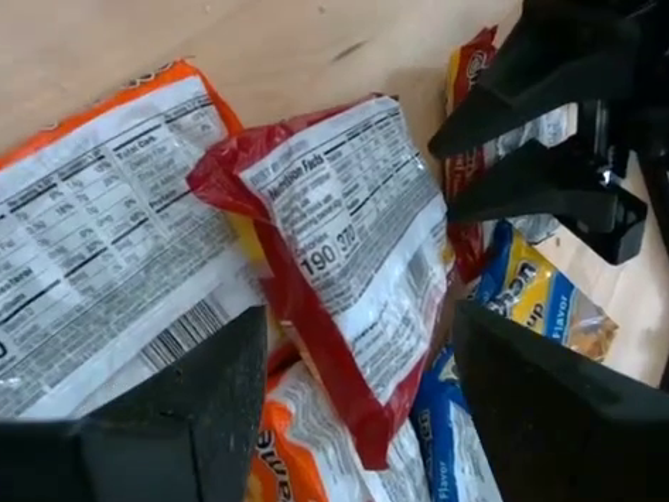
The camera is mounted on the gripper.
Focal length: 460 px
Question: Is a small rightward camera yaw a good way to centre the orange packet at (38,283)?
Answer: no

Question: Quick one: tapping the orange packet at (38,283) to move it nearer the crumpled red packet at (341,242). left or right side, as seen in the image?
Answer: left

